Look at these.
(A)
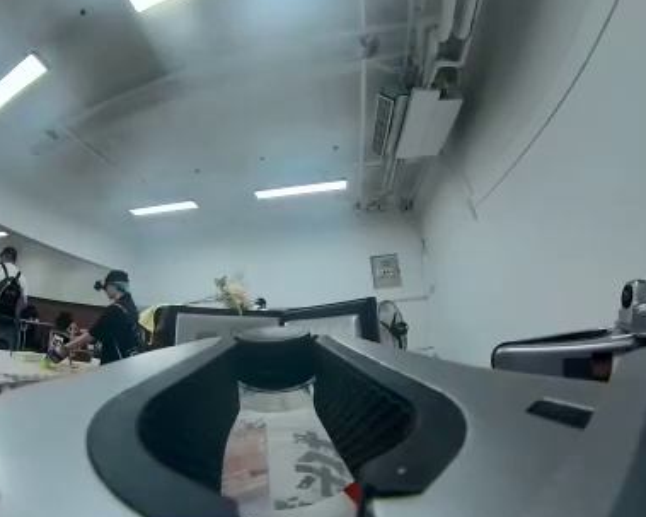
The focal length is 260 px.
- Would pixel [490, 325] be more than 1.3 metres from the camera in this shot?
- yes
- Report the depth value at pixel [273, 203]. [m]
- 4.7 metres
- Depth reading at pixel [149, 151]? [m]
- 2.9 metres
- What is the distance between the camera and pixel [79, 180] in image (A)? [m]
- 3.1 metres
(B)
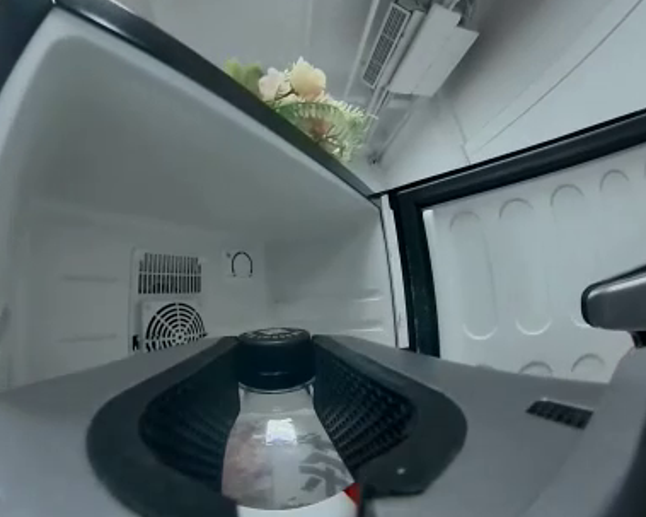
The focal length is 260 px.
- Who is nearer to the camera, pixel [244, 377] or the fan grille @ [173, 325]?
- pixel [244, 377]
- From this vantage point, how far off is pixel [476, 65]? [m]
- 2.0 metres
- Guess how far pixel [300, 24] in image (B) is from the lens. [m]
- 1.9 metres
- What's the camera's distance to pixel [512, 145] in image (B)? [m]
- 1.9 metres
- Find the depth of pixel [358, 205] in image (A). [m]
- 4.7 metres
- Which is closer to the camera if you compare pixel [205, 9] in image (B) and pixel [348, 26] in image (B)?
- pixel [205, 9] in image (B)
